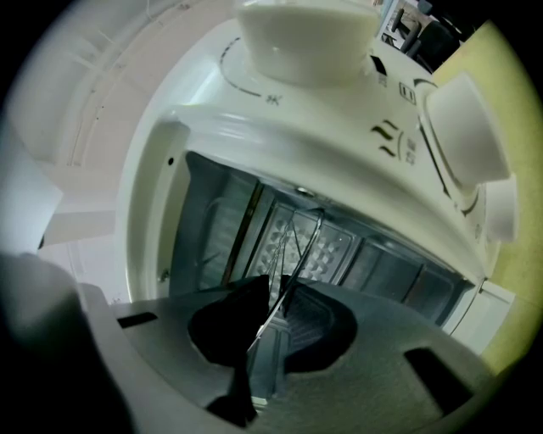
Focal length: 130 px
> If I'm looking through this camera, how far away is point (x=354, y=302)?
5.7 centimetres.
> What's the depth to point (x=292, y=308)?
8.9 centimetres.
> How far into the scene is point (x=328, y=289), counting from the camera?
7.6 centimetres.
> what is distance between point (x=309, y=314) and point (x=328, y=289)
2.1 centimetres.
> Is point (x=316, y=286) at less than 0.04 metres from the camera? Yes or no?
No.
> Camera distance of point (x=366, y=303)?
5.4 centimetres.
